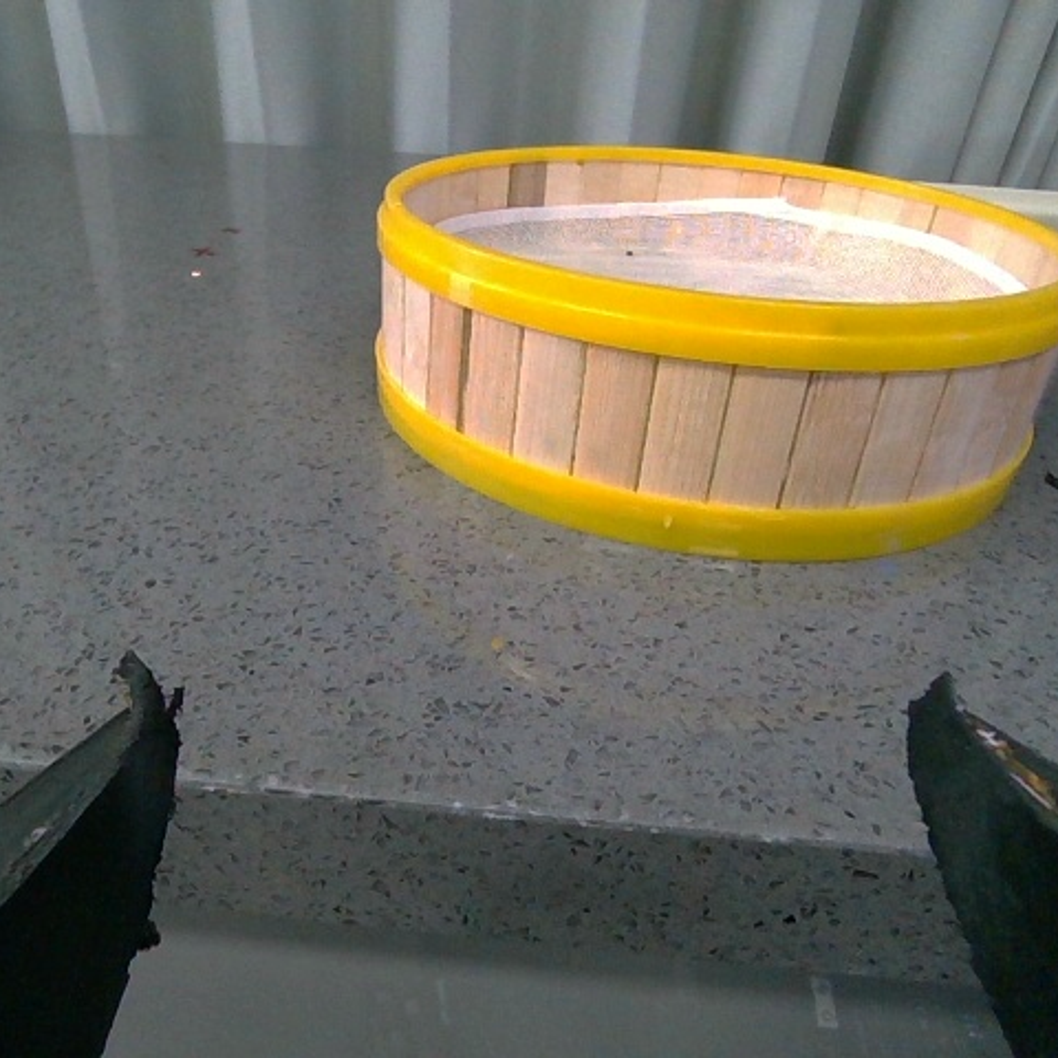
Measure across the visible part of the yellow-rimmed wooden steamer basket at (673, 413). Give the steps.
Real size ≈ 18.5 cm
Edge pixels: (384, 315), (1040, 392)
Apparent size = √((1040 − 384)² + (392 − 315)²) = 661 px
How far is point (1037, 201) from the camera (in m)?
0.647
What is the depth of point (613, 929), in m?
0.169
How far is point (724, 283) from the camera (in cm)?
35.0
